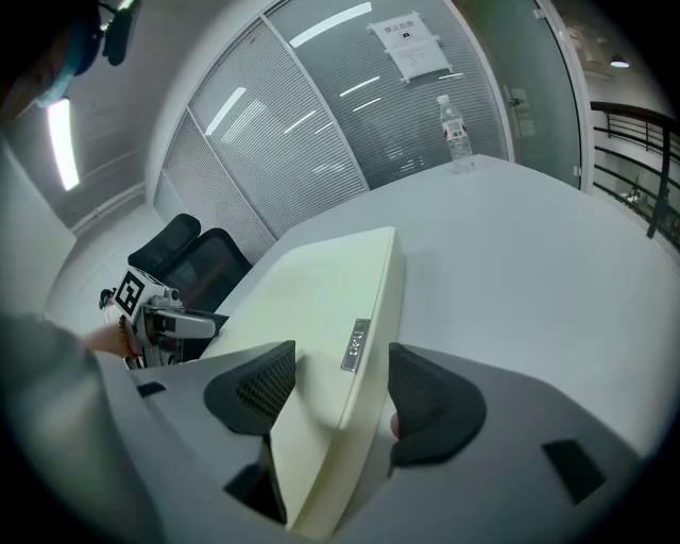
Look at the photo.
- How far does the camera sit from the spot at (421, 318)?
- about 15.3 cm
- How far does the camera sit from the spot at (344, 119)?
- about 84.7 cm
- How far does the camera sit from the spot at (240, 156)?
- about 112.7 cm
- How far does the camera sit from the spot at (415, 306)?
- about 16.7 cm
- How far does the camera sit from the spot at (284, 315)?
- about 13.8 cm
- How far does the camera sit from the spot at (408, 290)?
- about 18.9 cm
